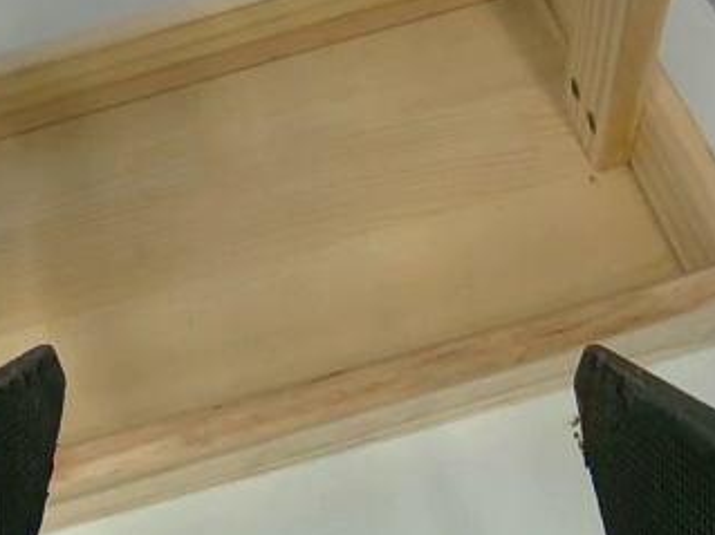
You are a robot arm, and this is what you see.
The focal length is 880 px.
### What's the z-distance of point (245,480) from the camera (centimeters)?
38.0 centimetres.

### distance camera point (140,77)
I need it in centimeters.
46.6 centimetres.

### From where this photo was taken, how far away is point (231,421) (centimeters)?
33.9 centimetres.

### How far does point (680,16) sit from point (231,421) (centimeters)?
32.1 centimetres.

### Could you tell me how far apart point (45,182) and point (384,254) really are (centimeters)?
18.8 centimetres.

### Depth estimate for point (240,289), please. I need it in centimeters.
41.8 centimetres.

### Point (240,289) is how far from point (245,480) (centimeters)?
9.0 centimetres.

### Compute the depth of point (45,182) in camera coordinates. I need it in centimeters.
46.1 centimetres.

